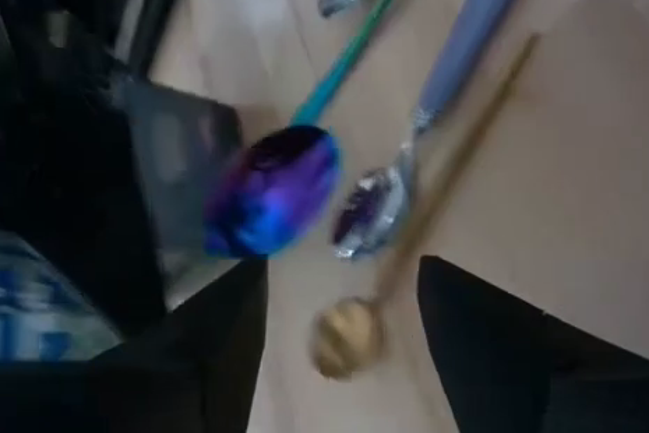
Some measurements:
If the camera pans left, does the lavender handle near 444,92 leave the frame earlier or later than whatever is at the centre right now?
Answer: earlier
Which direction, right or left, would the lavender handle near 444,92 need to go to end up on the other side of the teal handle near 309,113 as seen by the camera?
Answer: left
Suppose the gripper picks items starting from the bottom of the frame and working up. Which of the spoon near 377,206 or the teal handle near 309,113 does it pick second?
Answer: the teal handle
